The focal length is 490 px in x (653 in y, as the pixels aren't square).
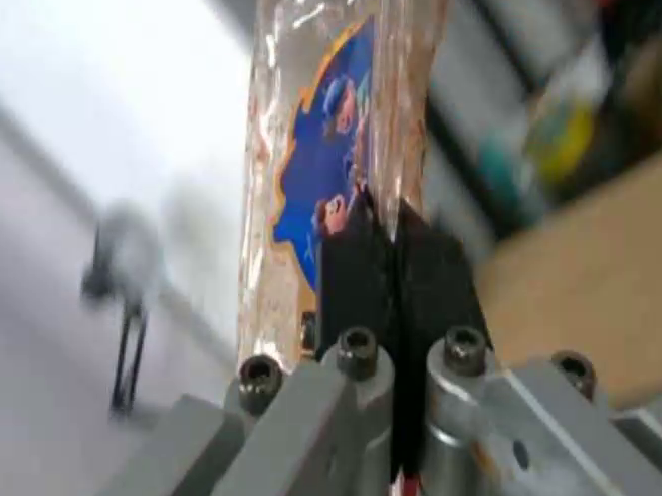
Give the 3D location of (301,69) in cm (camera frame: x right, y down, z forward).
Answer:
(-1.0, -4.6, 16.8)

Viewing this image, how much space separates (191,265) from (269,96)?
90.1 cm

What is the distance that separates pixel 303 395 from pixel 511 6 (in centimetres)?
175.5

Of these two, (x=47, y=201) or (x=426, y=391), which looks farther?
(x=47, y=201)

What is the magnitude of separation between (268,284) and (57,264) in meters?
1.146

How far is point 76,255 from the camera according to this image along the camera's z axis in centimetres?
111.0

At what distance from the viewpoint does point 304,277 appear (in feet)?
0.530

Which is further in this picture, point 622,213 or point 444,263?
point 622,213

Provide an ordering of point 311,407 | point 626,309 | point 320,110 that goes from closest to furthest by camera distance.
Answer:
point 311,407 → point 320,110 → point 626,309

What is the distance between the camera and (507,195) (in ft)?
3.318

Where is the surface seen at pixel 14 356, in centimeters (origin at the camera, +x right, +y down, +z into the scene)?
(-74.4, 19.2, 116.0)

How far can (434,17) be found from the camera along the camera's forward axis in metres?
0.142

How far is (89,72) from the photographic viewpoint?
2.780 feet

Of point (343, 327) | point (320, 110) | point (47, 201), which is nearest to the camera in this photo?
point (343, 327)

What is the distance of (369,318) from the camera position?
0.105 meters

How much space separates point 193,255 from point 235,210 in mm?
160

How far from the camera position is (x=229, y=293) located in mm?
1050

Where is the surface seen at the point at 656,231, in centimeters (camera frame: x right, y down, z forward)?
(38.4, -1.5, 57.1)

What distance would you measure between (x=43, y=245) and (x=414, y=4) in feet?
3.899

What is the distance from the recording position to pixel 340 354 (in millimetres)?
94

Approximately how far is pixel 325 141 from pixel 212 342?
1.054m

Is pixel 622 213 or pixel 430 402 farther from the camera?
pixel 622 213

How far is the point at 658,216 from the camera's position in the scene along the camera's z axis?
57.8 centimetres
